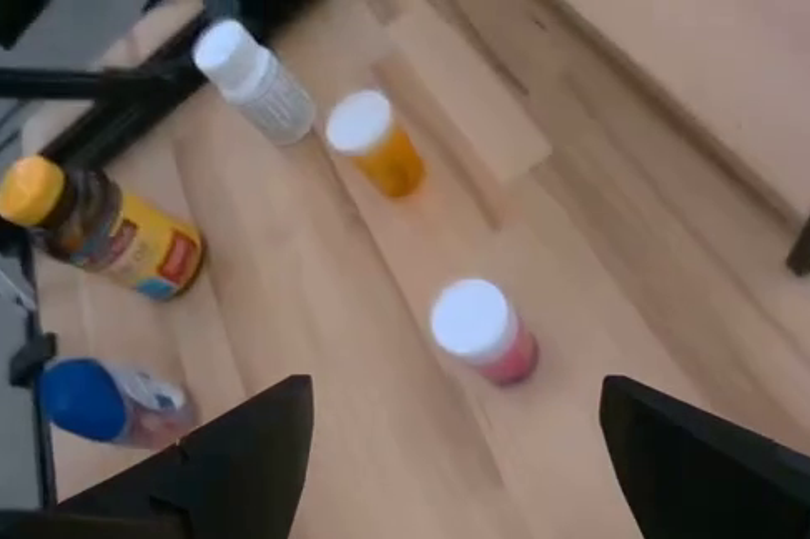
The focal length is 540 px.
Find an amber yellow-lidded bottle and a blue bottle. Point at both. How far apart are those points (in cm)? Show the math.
Amber yellow-lidded bottle: pixel (92, 223), depth: about 37.0 cm
Blue bottle: pixel (110, 405), depth: about 33.8 cm
Difference across the image: about 12.3 cm
Depth difference = 37.0 - 33.8 = 3.2 cm
Distance = sqrt(difference across the image^2 + depth difference^2) = sqrt(12.3^2 + 3.2^2) = 12.7 cm
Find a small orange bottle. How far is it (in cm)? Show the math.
Position in the image: (366, 133)
Opposite edges: (340, 103), (418, 182)
Size in the image = sqrt((418 - 340)^2 + (182 - 103)^2) = 111 px
Actual size: about 7.5 cm
Depth = focal length * actual size / size in the image = 540 * 7.5 / 111 = 36.5 cm
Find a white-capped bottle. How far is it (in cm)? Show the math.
Position in the image: (240, 65)
Opposite edges: (233, 104), (276, 60)
Size in the image = sqrt((276 - 233)^2 + (104 - 60)^2) = 62 px
Actual size: about 4.6 cm
Depth = focal length * actual size / size in the image = 540 * 4.6 / 62 = 40.1 cm
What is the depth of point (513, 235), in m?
0.346
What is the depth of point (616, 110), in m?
0.345
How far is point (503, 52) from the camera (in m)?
0.399
